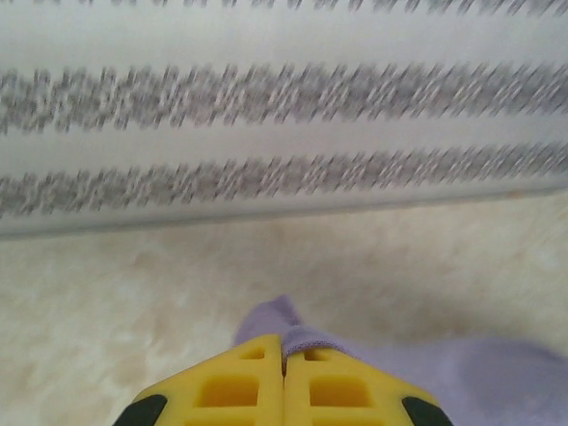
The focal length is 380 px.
### Guess how far pixel <338, 77> is from the lens. Answer in cm. Tell me briefly.
42.3 centimetres.

### Guess how far pixel <393, 230> is from the lens. Answer in cm. Tell me briefly.
58.5 centimetres.

### Guess how far pixel <301, 352> is from the lens. Answer in cm. Tell me briefly.
8.2 centimetres.

### Guess how far pixel <545, 151> is from the lens. Answer in cm. Tell me briefly.
60.4 centimetres.

### Guess how far pixel <51, 39> is from the lens. Answer in cm. Tell me briefly.
33.2 centimetres.

### Guess how far pixel <138, 11> is from the lens. Answer in cm. Tell me briefly.
32.9 centimetres.

